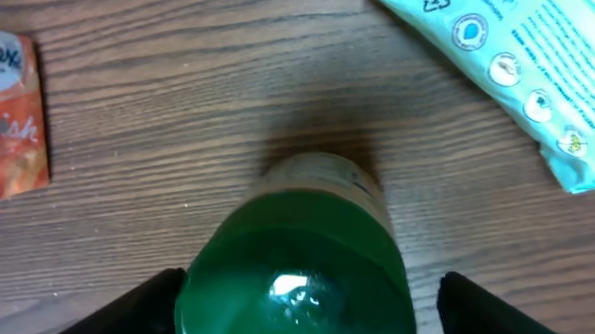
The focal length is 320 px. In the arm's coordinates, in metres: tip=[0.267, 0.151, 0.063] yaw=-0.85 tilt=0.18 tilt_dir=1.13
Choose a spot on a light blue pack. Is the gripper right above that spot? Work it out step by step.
Light blue pack: at (526, 71)
Going straight down, the gripper lands at: (325, 201)
Error right in the picture: about 0.075 m
Error up in the picture: about 0.062 m
Picture right, in the arm's axes = (cos(yaw), sin(yaw)) = (cos(-0.85), sin(-0.85)) = (0.660, -0.751)
Picture up, in the arm's axes = (-sin(yaw), cos(yaw)) = (0.751, 0.660)
Move = error right * picture right + error up * picture up = 0.075 * (0.660, -0.751) + 0.062 * (0.751, 0.660) = (0.096, -0.015) m
Target = tip + move = (0.267, 0.151) + (0.096, -0.015) = (0.363, 0.136) m
Length of the move = sqrt(0.096^2 + (-0.015)^2) = 0.097 m
Lined up (within 0.02 m)? 0.097 >= 0.02, so no
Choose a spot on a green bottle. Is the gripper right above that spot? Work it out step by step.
Green bottle: at (299, 260)
Going straight down, the gripper lands at: (325, 201)
Error right in the picture: about -0.001 m
Error up in the picture: about 0.023 m (measured parallel to the ground, though from here the point appears below the landing spot)
Picture right, in the arm's axes = (cos(yaw), sin(yaw)) = (cos(-0.85), sin(-0.85)) = (0.660, -0.751)
Picture up, in the arm's axes = (-sin(yaw), cos(yaw)) = (0.751, 0.660)
Move = error right * picture right + error up * picture up = -0.001 * (0.660, -0.751) + 0.023 * (0.751, 0.660) = (0.017, 0.016) m
Target = tip + move = (0.267, 0.151) + (0.017, 0.016) = (0.284, 0.167) m
Length of the move = sqrt(0.017^2 + 0.016^2) = 0.023 m
Lined up (within 0.02 m)? 0.023 >= 0.02, so no
